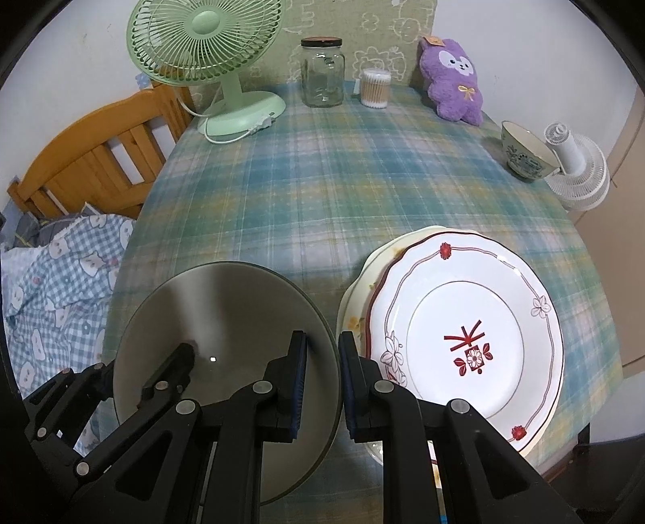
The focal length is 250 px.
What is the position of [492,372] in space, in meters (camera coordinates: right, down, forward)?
(0.132, 0.074, 0.147)

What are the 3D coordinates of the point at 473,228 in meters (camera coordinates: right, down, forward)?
(0.176, -0.055, 0.244)

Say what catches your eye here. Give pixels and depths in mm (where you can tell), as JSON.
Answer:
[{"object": "purple plush toy", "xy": [452, 77]}, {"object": "glass jar", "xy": [322, 77]}, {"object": "small blue-patterned bowl", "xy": [524, 156]}, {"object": "wide grey-green bowl", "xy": [225, 306], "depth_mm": 137}, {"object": "green desk fan", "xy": [225, 81]}, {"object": "white fan", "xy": [577, 172]}]

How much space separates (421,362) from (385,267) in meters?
0.073

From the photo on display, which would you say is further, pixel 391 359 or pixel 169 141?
pixel 169 141

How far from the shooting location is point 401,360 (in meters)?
0.146

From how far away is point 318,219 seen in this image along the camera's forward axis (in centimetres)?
25.0

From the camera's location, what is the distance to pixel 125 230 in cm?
55.5

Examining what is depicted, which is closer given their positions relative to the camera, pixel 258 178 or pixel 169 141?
pixel 258 178

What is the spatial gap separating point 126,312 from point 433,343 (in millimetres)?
290

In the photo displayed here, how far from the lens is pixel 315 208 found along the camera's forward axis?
0.257m

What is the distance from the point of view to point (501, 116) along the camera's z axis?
47.1 cm

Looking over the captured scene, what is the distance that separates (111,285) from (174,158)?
365 millimetres

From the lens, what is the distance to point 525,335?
0.152 metres

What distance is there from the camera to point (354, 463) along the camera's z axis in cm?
14.5

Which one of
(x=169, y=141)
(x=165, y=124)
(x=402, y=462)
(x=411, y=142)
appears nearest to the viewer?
(x=402, y=462)

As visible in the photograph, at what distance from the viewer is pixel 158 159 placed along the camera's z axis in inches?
20.28

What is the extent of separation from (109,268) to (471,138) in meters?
0.891
